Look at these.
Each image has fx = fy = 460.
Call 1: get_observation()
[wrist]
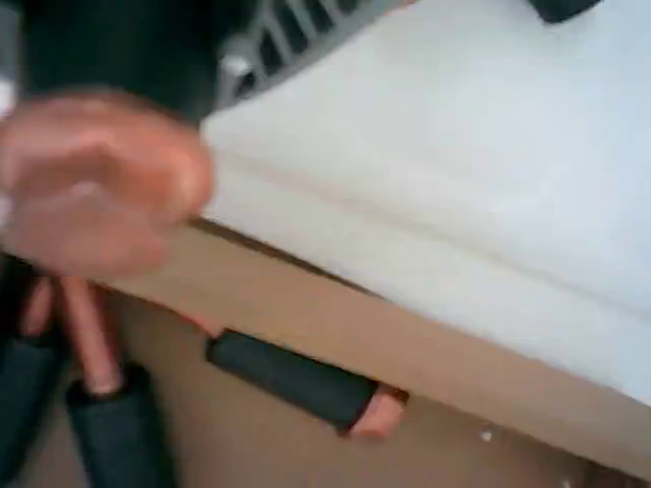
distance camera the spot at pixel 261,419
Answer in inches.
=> 8.4
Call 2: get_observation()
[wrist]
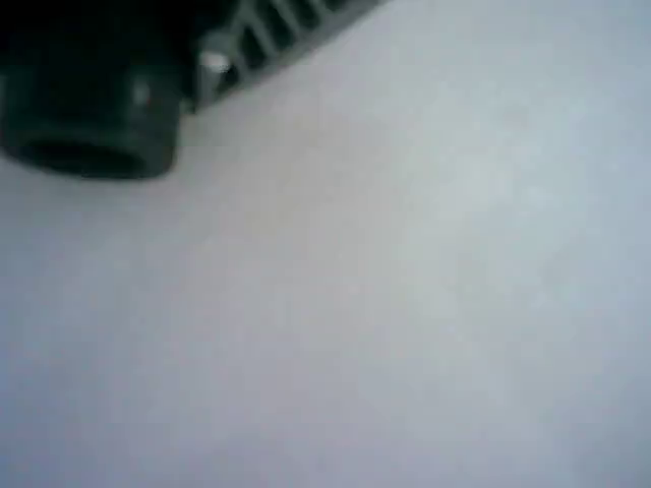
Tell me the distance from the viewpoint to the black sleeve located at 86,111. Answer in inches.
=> 3.1
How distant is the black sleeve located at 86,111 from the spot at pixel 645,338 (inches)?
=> 7.0
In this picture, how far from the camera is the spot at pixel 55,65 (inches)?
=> 3.1
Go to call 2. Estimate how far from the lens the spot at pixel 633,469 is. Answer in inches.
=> 6.4
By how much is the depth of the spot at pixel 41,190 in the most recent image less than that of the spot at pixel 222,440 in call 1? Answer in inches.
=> 2.8
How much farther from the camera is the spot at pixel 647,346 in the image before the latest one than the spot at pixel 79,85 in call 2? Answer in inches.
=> 5.7
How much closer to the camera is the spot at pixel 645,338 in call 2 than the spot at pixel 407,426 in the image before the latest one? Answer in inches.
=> 2.2
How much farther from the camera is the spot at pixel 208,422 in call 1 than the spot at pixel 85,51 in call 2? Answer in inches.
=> 5.3
